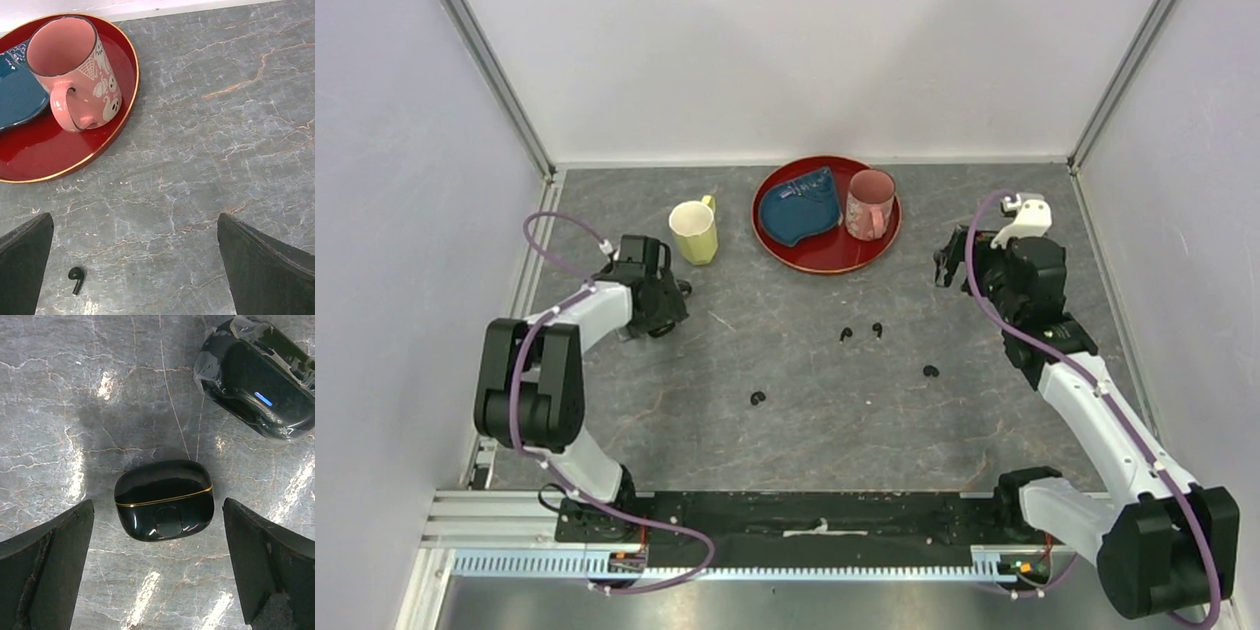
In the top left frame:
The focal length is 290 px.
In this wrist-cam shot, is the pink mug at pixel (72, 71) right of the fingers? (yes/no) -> no
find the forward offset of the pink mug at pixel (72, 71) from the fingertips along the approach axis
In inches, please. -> About 8.0 in along the axis.
